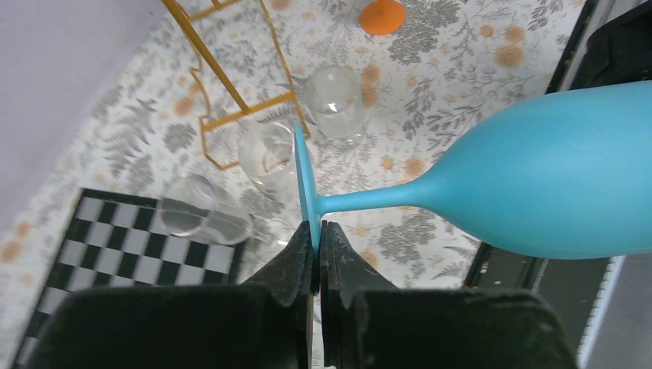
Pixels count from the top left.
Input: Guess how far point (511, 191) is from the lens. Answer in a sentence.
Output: In camera coordinates, point (511, 191) has a depth of 5.0in.
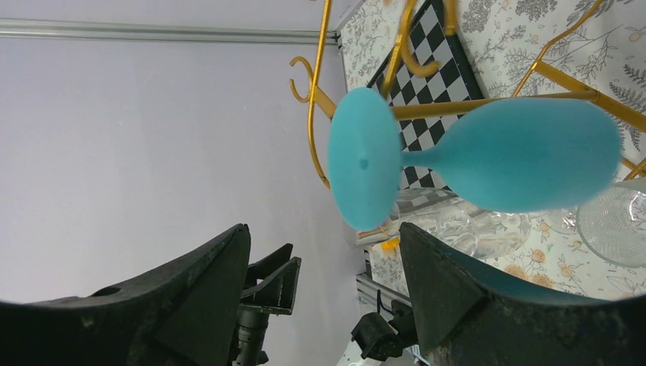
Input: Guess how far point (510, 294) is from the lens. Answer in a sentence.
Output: In camera coordinates, point (510, 294) has a depth of 2.6in.
